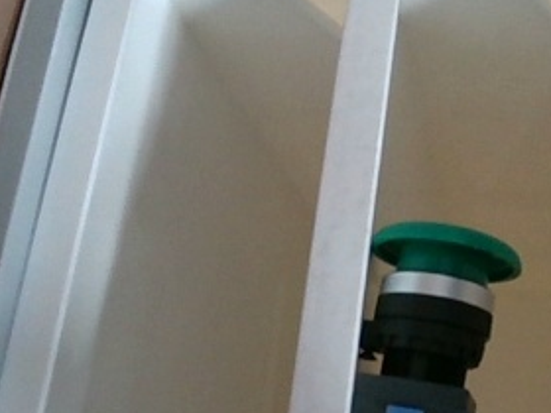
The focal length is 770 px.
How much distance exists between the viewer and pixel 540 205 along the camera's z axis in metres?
0.32

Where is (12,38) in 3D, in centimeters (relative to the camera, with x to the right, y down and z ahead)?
(-6.4, -4.0, 20.0)

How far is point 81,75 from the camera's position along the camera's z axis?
0.633ft

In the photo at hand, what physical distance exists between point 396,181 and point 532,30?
73mm

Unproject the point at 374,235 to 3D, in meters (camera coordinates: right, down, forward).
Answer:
(0.024, 0.007, 0.183)

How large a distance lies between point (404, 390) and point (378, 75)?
2.84 inches

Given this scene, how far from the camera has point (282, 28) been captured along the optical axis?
0.774ft

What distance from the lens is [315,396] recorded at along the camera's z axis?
15.1cm

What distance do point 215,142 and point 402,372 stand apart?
4.31 inches

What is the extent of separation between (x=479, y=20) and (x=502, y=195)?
0.12m

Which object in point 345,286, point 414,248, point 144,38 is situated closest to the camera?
point 345,286

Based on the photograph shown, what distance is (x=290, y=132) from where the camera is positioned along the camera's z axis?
11.78 inches

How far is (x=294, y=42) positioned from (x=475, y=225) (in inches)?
5.83

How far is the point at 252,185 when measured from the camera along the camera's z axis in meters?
0.29

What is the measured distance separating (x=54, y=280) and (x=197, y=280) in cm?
7.6

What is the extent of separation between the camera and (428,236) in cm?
17.9

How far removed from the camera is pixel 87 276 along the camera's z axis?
0.18 m

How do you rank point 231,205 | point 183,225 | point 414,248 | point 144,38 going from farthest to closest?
point 231,205, point 183,225, point 144,38, point 414,248

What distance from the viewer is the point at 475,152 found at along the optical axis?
0.29m

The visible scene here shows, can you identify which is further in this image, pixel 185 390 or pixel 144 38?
pixel 185 390

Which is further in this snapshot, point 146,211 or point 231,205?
point 231,205

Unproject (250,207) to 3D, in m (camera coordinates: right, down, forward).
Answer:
(-0.009, 0.001, 0.290)

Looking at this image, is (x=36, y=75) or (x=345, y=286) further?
(x=36, y=75)
